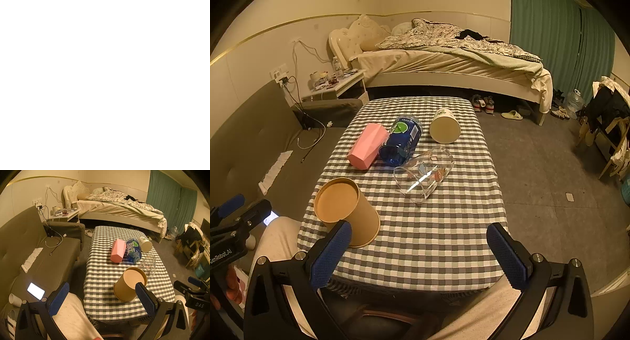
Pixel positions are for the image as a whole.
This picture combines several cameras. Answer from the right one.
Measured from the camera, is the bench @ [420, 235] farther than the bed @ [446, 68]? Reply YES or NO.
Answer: NO
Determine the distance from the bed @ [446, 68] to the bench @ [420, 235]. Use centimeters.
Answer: 139.0 cm
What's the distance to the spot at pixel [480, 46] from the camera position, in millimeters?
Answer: 1026 mm
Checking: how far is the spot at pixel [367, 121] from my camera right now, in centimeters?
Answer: 46.2 cm
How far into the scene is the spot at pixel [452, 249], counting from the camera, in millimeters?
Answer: 230 mm
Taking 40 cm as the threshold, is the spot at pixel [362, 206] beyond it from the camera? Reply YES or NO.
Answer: NO
